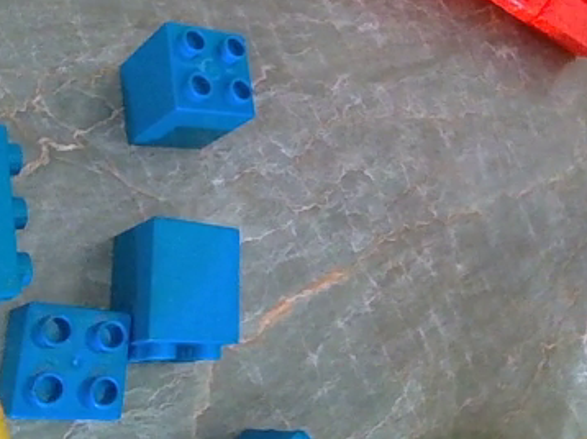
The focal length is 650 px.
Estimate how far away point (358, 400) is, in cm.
27.4
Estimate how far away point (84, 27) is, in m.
0.238
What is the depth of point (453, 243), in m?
0.341
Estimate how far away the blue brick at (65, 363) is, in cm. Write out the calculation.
True size ≈ 3.4 cm
Edge pixels: (4, 357), (124, 370)
Size in the image = √((124 − 4)² + (370 − 357)²) = 121 px
Depth = focal length × true size ÷ size in the image = 650 × 3.4 ÷ 121 = 18.3 cm
